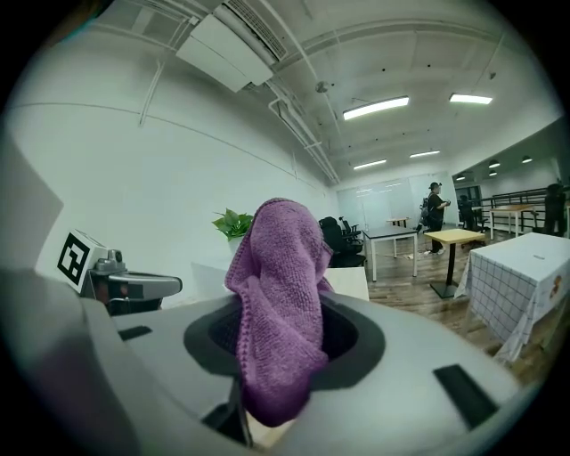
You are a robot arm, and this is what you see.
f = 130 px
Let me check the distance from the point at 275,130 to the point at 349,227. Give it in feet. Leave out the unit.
14.5
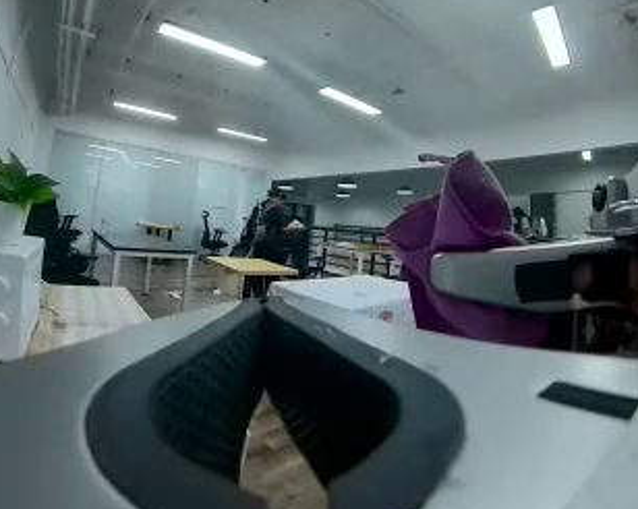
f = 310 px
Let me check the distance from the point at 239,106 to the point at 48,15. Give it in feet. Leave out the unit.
14.2
